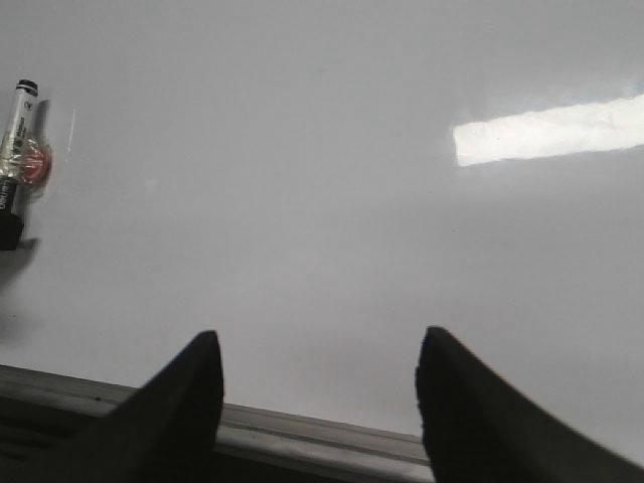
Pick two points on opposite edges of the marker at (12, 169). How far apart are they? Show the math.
Physical size ≈ 13.3 cm
Opposite edges: (4, 250), (23, 79)
Apparent size = √((23 - 4)² + (250 - 79)²) = 172 px
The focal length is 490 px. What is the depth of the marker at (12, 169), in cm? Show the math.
Depth = focal length · physical size / apparent size = 490 · 13.3 / 172 = 37.9 cm
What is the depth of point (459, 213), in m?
0.26
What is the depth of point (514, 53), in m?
0.26
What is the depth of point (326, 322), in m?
0.27
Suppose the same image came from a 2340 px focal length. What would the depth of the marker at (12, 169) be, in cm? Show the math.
Depth = focal length · physical size / apparent size = 2340 · 13.3 / 172 = 180.9 cm
